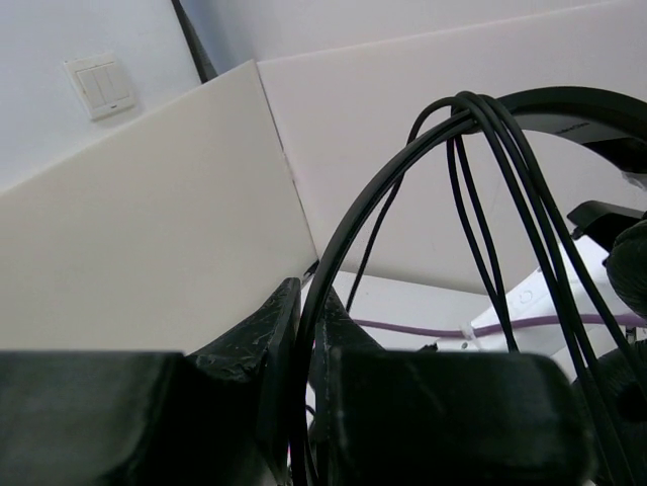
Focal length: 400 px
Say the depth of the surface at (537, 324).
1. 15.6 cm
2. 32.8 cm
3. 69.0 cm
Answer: 2. 32.8 cm
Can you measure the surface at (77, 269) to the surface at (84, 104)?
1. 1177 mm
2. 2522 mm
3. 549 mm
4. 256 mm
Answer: 4. 256 mm
